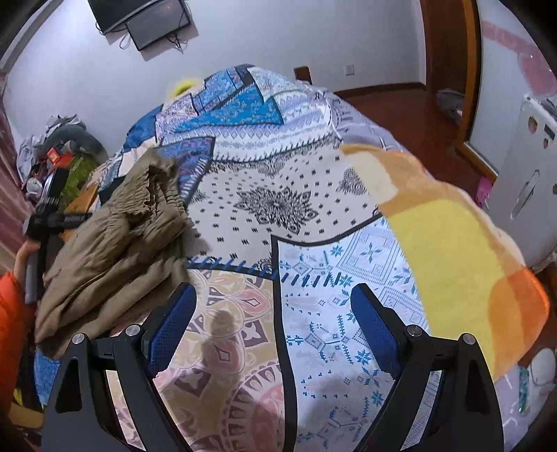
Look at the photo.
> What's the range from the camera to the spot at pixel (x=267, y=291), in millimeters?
166
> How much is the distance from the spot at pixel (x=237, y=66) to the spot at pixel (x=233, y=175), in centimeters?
59.7
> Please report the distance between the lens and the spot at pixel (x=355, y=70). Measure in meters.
1.331
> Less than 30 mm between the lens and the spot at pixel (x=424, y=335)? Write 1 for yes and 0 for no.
0
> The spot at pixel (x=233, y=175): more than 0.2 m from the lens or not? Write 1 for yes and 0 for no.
1
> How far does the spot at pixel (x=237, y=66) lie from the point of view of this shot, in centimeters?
61.9
